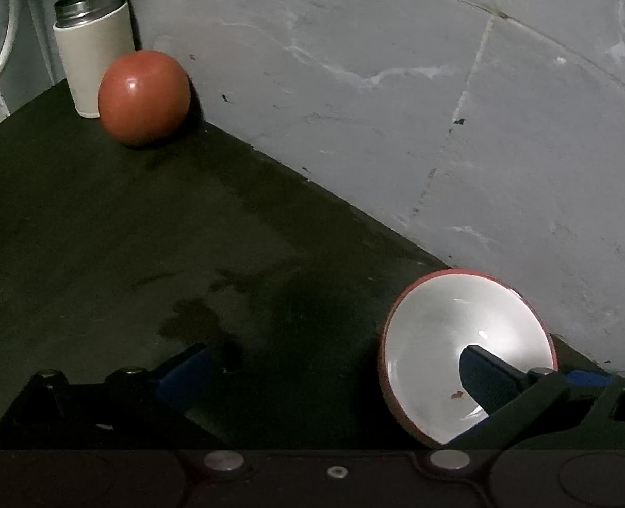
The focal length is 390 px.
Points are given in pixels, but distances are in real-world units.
The estimated distance from point (334, 195) to point (380, 86) is 8.8cm.
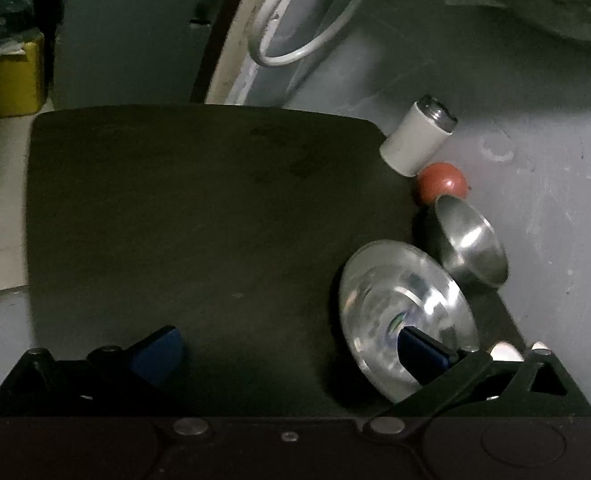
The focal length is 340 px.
The estimated distance from point (392, 103) to point (88, 6) is 77.1cm.
